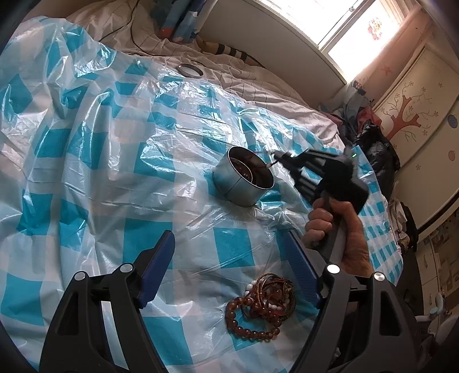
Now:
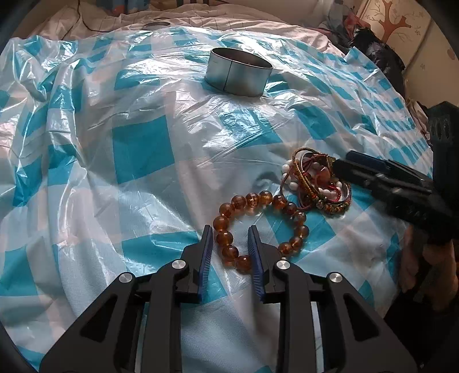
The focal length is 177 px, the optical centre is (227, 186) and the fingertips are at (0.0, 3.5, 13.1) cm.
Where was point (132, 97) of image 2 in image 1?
[148, 190]
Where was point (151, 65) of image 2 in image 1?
[171, 143]
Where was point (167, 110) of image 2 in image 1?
[174, 217]
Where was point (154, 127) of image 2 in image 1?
[161, 229]
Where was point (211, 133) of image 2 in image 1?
[205, 248]
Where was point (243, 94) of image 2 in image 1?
[239, 204]
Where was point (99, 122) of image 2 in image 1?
[114, 201]
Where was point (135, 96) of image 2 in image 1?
[151, 190]
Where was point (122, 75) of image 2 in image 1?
[143, 151]
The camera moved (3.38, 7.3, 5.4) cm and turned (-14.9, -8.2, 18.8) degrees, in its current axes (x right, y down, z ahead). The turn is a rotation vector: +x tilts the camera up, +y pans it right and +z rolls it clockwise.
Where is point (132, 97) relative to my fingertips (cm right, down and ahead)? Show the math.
Same point in image 1: (148, 190)
Lens distortion: too large to triangulate
Depth ≈ 15.3 cm
Right of the camera ≈ -10.3 cm
Down from the camera ≈ -9.6 cm
From the fingertips = (right, down, depth) - fingertips = (-10.3, -9.6, 15.3) - (0.0, 3.5, 13.1) = (-10.3, -13.1, 2.2) cm
Between the fingers? no
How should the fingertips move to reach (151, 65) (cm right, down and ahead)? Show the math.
Same point in image 1: (171, 143)
Lens distortion: too large to triangulate
Depth ≈ 20.2 cm
Right of the camera ≈ -11.5 cm
Down from the camera ≈ -18.3 cm
From the fingertips = (right, down, depth) - fingertips = (-11.5, -18.3, 20.2) - (0.0, 3.5, 13.1) = (-11.5, -21.8, 7.1) cm
Between the fingers? no
